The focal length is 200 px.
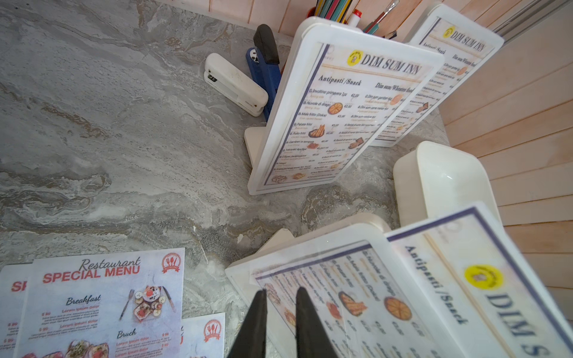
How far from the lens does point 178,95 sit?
302 mm

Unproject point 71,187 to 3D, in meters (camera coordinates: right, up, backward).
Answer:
(-0.238, -0.005, -0.227)

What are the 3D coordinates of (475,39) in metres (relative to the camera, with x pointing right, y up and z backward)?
(0.266, 0.184, -0.275)

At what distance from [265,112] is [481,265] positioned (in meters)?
0.320

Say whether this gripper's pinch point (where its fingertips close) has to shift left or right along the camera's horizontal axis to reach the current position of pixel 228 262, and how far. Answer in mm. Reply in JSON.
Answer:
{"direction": "left", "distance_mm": 71}

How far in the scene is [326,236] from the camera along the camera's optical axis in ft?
0.418

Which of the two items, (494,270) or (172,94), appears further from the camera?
(172,94)

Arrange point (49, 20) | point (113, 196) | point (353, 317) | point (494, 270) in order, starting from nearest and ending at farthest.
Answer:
point (494, 270)
point (353, 317)
point (113, 196)
point (49, 20)

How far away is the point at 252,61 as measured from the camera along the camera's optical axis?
1.182ft

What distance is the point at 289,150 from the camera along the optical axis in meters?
0.236

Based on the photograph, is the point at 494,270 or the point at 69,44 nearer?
the point at 494,270

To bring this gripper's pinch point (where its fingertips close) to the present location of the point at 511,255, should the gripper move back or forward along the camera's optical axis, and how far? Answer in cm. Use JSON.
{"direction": "back", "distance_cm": 2.1}

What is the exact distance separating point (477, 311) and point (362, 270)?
49 mm

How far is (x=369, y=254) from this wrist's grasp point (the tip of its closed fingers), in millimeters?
52

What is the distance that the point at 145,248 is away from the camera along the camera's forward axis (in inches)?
9.43

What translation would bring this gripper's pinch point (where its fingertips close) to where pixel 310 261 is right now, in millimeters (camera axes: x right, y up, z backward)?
(20, -2, -48)

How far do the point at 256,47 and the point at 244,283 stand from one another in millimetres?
338

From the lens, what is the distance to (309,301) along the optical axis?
84 mm

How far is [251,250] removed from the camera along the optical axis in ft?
0.932

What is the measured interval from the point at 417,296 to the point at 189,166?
27.8cm

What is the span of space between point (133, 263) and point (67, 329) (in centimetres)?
7.2

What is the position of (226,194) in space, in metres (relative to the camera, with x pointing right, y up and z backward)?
(-0.080, -0.015, -0.291)

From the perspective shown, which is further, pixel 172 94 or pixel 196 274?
pixel 172 94

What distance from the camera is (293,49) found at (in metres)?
0.145

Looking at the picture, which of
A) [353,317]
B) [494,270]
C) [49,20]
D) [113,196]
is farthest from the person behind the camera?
[49,20]

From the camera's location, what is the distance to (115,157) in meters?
0.251

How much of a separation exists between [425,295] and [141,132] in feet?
1.084
